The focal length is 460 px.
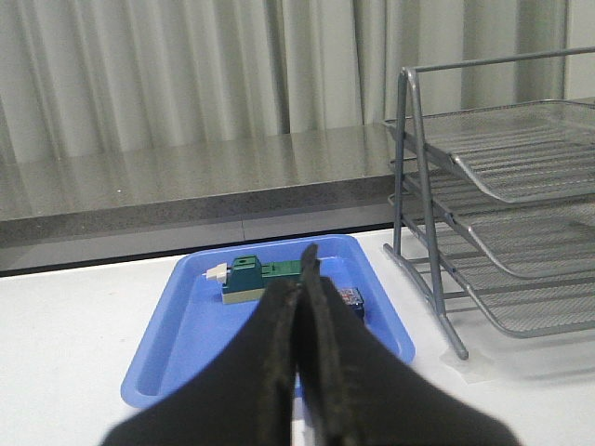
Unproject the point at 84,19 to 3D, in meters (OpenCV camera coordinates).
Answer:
(-0.519, -0.448, 1.123)

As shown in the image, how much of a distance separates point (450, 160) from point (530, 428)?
223 millimetres

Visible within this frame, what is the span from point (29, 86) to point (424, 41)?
1.017m

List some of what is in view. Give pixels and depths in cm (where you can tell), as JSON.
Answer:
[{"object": "button", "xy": [350, 299]}, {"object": "blue tray", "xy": [178, 345], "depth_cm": 48.6}]

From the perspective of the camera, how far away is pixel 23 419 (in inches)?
16.04

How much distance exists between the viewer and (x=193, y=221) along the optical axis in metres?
0.717

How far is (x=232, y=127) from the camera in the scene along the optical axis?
118.7 centimetres

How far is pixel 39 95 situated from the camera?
1.157m

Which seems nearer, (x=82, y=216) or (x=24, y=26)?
(x=82, y=216)

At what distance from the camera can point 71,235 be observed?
2.319 feet

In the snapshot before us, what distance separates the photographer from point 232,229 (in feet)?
2.392

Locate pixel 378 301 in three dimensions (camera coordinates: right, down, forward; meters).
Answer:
(0.085, 0.102, 0.484)

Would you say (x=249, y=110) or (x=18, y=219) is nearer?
(x=18, y=219)

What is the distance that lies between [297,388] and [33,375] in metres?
0.503

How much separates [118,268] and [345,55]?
0.788 metres

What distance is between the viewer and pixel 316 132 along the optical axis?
1179 mm

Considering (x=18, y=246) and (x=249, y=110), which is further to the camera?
(x=249, y=110)

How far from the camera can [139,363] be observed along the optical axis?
1.386 ft
